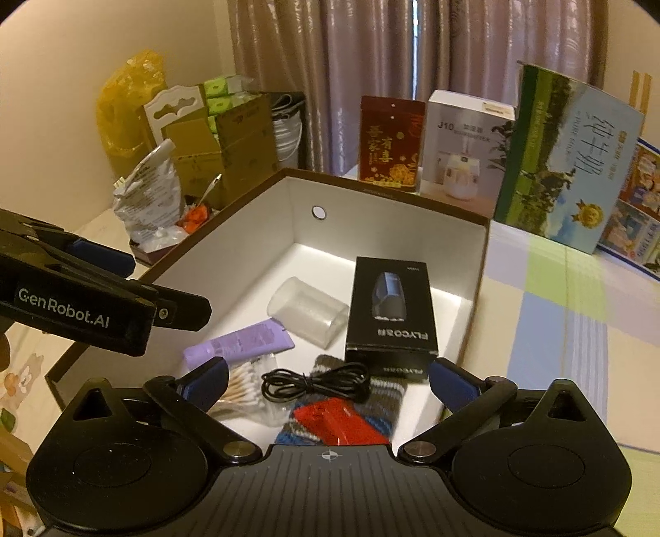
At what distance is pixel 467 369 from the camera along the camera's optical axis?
280mm

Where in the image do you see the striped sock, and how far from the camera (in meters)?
[384,393], 0.250 meters

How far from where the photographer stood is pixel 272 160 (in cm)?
122.6

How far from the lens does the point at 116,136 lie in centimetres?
95.1

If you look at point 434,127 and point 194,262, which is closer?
point 194,262

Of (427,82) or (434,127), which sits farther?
(427,82)

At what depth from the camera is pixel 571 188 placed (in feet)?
1.118

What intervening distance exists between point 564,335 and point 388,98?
414 mm

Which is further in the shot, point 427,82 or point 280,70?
point 280,70

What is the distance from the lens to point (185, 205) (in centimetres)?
95.5

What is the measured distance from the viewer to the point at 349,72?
117.4cm

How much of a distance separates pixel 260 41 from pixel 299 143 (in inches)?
26.71

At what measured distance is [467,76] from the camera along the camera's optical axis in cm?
95.3

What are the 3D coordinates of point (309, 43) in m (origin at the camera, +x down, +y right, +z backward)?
(-1.102, -0.095, -1.090)

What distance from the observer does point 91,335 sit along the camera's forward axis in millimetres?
84

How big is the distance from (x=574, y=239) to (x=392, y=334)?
395 millimetres

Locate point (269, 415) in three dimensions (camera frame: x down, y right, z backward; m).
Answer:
(0.115, -0.054, -0.252)

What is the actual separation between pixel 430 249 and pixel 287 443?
237 millimetres

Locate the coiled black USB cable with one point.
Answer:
(314, 384)
